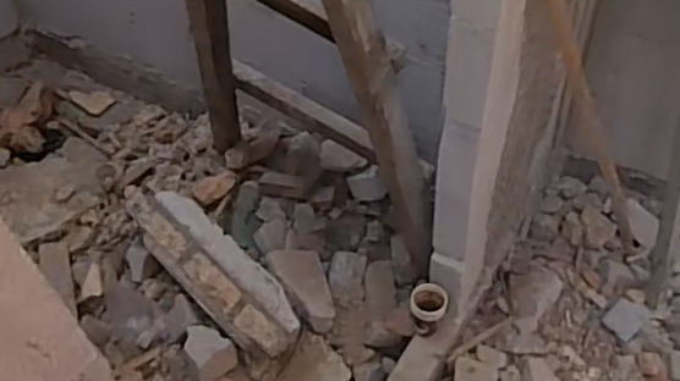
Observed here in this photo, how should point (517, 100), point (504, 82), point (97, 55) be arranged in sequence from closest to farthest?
1. point (504, 82)
2. point (517, 100)
3. point (97, 55)

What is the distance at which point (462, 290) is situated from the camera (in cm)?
154.9

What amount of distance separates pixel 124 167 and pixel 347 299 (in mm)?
852

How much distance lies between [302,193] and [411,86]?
0.44m

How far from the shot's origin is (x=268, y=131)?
6.520 feet

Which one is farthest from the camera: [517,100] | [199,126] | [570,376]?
[199,126]

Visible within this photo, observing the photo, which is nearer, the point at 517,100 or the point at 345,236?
the point at 517,100

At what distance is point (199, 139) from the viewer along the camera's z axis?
2.04 m

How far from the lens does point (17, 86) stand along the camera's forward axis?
7.940 ft

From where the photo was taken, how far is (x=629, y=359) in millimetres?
1616

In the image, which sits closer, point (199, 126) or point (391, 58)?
point (391, 58)

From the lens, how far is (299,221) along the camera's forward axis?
1819 millimetres

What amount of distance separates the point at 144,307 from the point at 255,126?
599 mm

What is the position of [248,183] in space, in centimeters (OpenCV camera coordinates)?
(-23.8, -1.8, 189.0)

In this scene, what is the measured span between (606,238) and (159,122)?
136.1 cm

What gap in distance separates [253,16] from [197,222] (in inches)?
20.66

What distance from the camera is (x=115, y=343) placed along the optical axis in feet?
5.47

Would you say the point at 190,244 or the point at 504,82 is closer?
the point at 504,82

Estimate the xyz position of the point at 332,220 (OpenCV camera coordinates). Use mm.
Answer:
(-20, 74, 1778)

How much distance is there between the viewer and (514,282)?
171.8 cm

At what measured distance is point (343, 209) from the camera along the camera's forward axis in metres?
1.84

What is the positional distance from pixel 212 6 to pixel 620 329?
1147mm

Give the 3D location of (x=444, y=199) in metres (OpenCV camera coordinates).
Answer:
(0.193, 0.017, 1.340)
